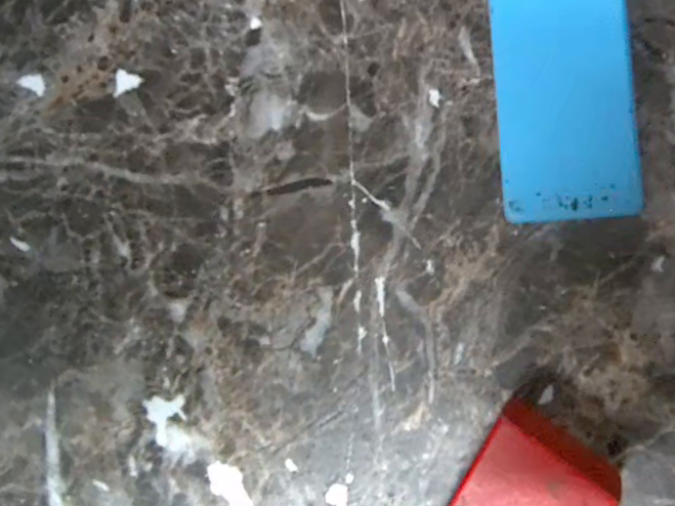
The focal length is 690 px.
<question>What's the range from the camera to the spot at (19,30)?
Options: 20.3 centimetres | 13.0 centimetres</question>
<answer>20.3 centimetres</answer>
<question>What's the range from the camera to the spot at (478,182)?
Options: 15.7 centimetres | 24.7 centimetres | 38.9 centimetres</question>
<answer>15.7 centimetres</answer>
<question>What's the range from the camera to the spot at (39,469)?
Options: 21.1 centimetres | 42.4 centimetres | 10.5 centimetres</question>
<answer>21.1 centimetres</answer>
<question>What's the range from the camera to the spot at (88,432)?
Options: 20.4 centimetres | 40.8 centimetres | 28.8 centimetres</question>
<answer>20.4 centimetres</answer>
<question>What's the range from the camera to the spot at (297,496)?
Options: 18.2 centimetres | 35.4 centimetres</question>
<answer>18.2 centimetres</answer>
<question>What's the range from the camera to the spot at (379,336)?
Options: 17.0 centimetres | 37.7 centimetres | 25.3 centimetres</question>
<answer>17.0 centimetres</answer>
